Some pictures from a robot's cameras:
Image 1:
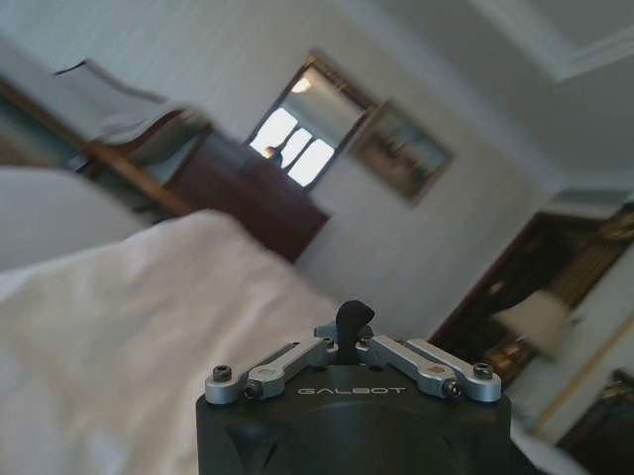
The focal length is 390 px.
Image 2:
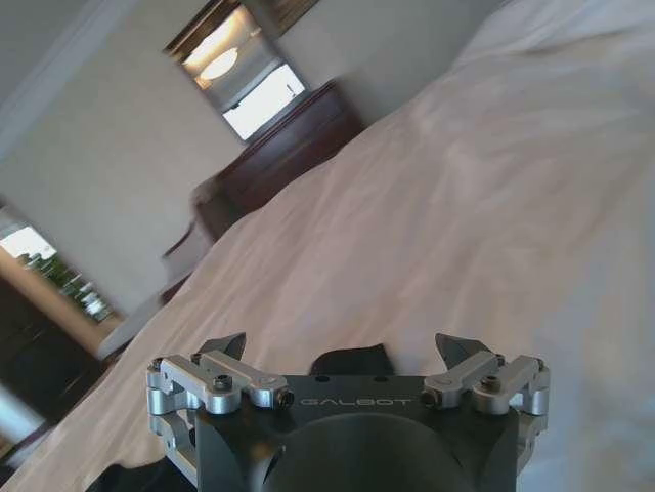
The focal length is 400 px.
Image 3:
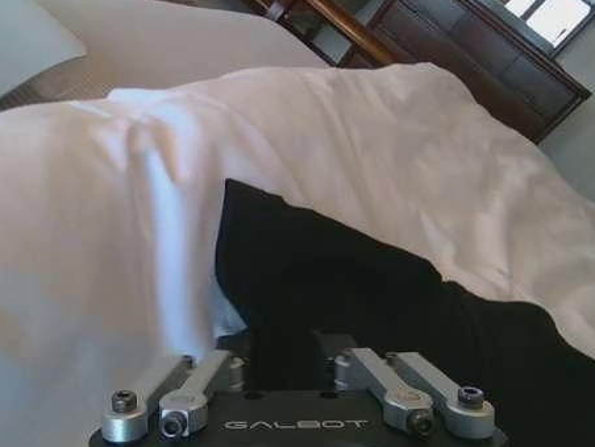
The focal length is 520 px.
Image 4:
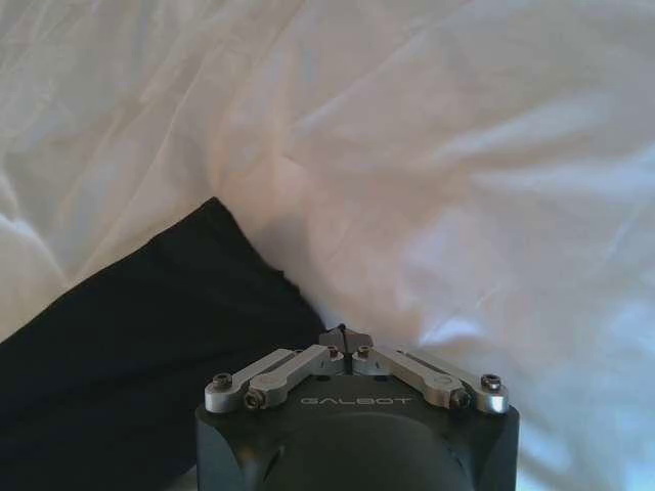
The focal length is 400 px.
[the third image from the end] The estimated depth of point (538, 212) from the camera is 0.32m.
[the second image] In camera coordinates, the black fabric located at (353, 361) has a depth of 0.30m.
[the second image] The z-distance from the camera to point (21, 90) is 3.24m.
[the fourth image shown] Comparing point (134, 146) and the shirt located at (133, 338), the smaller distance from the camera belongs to the shirt located at (133, 338).
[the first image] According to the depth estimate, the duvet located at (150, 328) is 0.56m from the camera.
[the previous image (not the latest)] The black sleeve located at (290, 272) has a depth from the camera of 0.25m.
